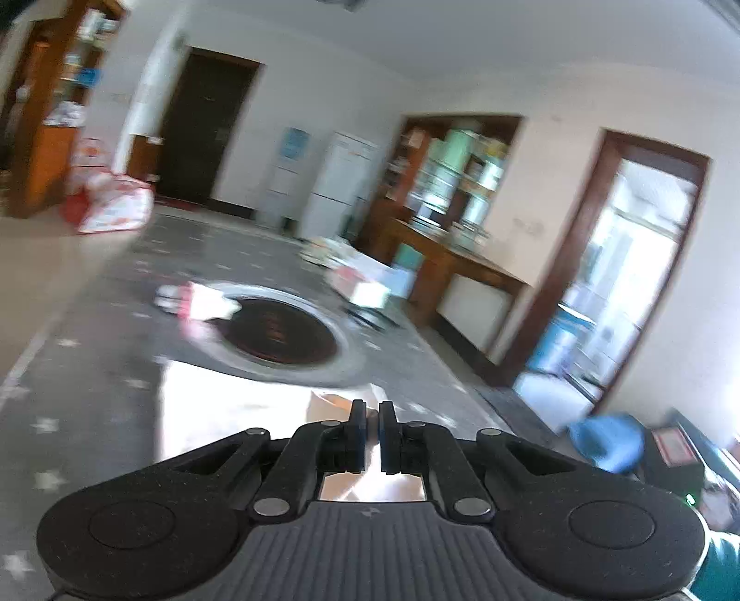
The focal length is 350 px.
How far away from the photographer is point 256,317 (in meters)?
0.579

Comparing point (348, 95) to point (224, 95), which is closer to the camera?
point (224, 95)

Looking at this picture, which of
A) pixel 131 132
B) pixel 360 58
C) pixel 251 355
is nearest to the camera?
pixel 251 355

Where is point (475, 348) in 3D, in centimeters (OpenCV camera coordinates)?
(80.0, 17.9, 259.0)

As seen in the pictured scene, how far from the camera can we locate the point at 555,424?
2.235 meters

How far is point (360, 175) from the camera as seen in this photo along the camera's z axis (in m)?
3.983

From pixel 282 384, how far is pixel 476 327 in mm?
2401

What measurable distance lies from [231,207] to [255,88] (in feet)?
5.303

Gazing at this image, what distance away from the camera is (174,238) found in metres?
0.759

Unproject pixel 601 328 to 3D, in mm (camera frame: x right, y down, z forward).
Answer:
(2756, 38, 3479)

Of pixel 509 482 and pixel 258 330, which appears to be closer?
pixel 509 482

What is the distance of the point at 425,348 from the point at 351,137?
12.382 feet

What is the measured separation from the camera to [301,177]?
4.098 m

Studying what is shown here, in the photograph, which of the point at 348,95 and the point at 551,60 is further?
the point at 348,95

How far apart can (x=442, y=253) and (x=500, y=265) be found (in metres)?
0.792

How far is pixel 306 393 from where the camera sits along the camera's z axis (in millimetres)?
431

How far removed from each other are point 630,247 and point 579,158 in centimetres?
197.0

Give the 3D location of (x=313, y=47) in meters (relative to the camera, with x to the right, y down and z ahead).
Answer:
(-0.758, -3.567, 3.293)

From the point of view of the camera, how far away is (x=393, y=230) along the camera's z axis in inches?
95.45

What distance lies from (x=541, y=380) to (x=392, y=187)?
3.040m

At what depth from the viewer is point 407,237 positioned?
225.2 centimetres

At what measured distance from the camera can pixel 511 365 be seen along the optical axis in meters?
2.382

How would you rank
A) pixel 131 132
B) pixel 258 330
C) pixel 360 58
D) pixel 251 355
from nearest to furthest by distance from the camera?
pixel 251 355 < pixel 258 330 < pixel 131 132 < pixel 360 58
